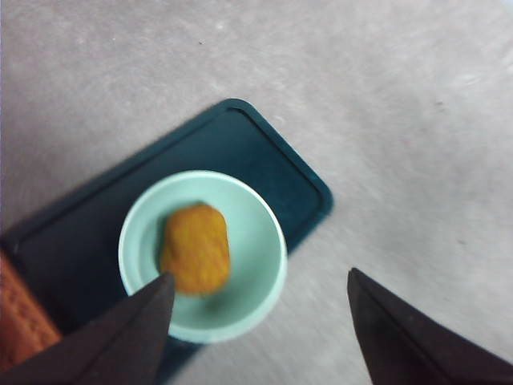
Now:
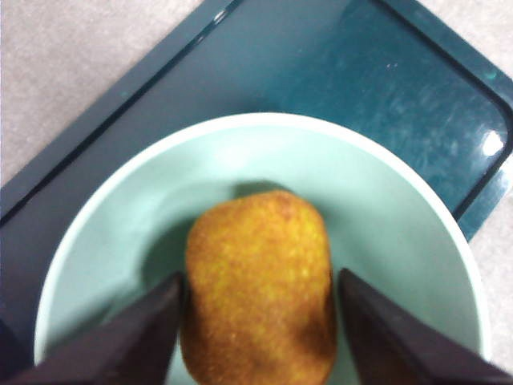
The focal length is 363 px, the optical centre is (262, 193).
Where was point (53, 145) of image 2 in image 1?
[103, 176]
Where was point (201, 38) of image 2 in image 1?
[181, 140]
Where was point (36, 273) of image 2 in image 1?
[85, 236]
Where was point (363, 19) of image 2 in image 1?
[260, 144]
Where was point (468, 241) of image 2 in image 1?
[296, 248]
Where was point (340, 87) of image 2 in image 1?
[246, 171]
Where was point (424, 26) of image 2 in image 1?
[286, 151]
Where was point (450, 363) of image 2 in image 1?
on the gripper
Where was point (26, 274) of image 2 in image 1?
[79, 235]
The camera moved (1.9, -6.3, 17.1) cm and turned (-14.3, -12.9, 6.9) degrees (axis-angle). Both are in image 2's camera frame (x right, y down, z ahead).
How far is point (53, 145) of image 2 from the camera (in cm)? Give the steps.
Match in image 1: (103, 176)
Lens distortion: small
With the camera's turn undone = (103, 176) rotated by (14.3, 12.9, -6.9) degrees = (183, 101)
Parallax in x = 183 - 53 = 130 px
Pixels from centre = 183 - 262 = -79 px
Depth = (focal length * move right - pixels from centre * move ahead) / parallax = (363 * 1.9 - (-79) * 17.1) / 130 = (689.7 - (-1350.9)) / 130 = 2040.6 / 130 = 15.7 cm
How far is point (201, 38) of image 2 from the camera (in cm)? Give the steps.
Match in image 1: (181, 140)
Lens distortion: small
With the camera's turn undone = (181, 140) rotated by (14.3, 12.9, -6.9) degrees = (250, 50)
Parallax in x = 250 - 201 = 49 px
Pixels from centre = 250 - 262 = -12 px
Depth = (focal length * move right - pixels from centre * move ahead) / parallax = (363 * 1.9 - (-12) * 17.1) / 49 = (689.7 - (-205.2)) / 49 = 894.9 / 49 = 18.3 cm
